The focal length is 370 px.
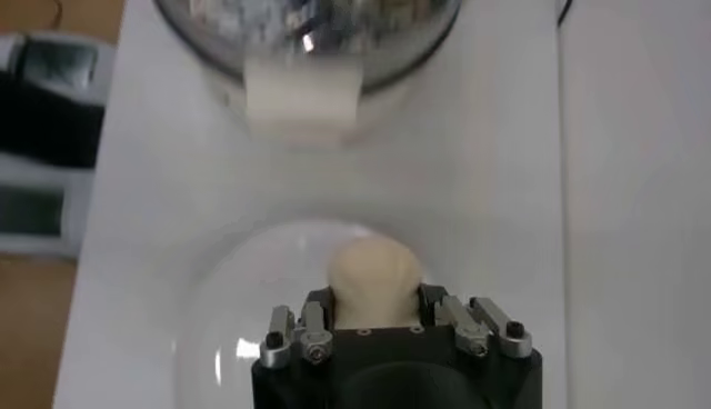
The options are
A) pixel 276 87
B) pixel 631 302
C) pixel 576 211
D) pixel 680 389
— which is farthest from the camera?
pixel 576 211

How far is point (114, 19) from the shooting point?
122.3 centimetres

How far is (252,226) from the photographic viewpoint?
1.444 ft

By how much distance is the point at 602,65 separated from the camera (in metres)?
0.459

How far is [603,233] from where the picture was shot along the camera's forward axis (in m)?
0.449

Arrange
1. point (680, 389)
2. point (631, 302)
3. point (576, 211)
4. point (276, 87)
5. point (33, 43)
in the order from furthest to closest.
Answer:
point (33, 43) → point (576, 211) → point (631, 302) → point (680, 389) → point (276, 87)

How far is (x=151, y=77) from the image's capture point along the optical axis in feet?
1.462

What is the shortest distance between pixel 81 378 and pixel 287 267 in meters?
0.243

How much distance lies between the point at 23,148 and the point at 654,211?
1098mm

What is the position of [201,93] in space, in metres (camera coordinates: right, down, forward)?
(-0.196, -0.146, 0.454)

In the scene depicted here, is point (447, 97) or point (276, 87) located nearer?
point (276, 87)

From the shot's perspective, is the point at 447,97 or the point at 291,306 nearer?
the point at 291,306

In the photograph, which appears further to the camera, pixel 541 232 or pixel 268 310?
pixel 541 232

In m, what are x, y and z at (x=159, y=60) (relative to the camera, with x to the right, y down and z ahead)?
(-0.247, -0.187, 0.451)

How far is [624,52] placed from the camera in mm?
427

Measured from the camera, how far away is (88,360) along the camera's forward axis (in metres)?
0.389

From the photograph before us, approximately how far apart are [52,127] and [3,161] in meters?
0.169

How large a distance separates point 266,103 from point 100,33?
1327mm

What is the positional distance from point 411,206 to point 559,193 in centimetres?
22.1

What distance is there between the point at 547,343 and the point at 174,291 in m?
0.474

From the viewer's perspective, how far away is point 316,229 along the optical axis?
0.439 metres

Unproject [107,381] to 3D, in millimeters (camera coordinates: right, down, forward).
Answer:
(-270, 183, 389)

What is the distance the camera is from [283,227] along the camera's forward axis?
0.427 m
